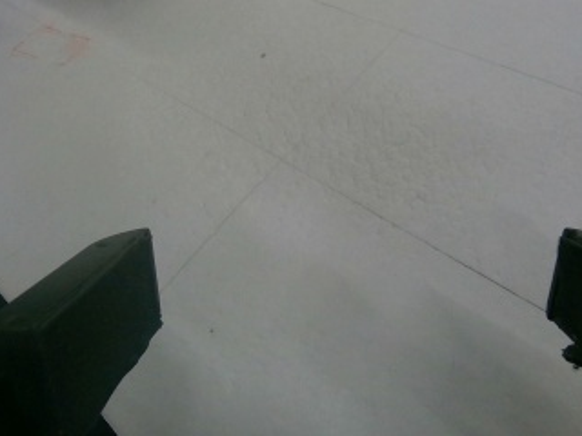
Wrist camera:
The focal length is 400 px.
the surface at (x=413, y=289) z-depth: 136mm
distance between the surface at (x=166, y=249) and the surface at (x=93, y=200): 46mm
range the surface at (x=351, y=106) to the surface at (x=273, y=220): 65mm
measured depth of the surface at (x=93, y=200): 178mm
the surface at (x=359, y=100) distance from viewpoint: 178mm
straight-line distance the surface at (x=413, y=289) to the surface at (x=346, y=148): 66mm
